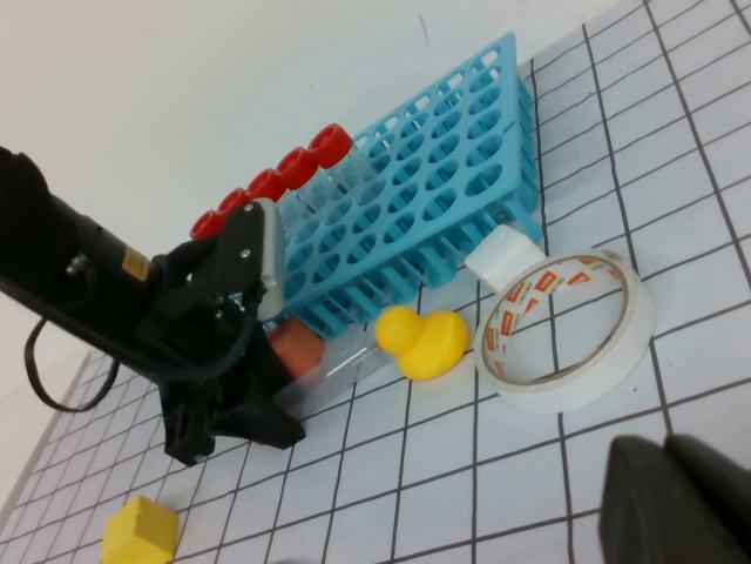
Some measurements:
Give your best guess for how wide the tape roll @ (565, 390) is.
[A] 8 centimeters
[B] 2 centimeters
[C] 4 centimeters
A
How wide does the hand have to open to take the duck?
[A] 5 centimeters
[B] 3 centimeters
A
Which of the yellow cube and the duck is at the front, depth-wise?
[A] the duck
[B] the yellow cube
A
